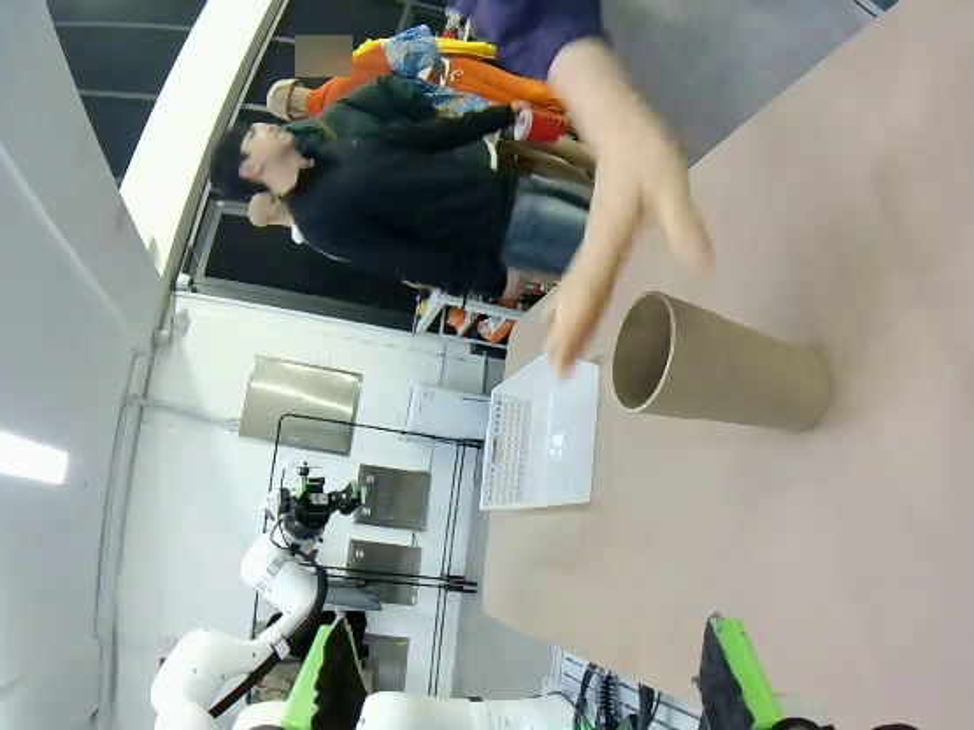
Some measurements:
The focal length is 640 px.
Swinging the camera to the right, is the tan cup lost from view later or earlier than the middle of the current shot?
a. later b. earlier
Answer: a
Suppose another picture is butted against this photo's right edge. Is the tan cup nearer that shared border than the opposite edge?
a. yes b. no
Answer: a
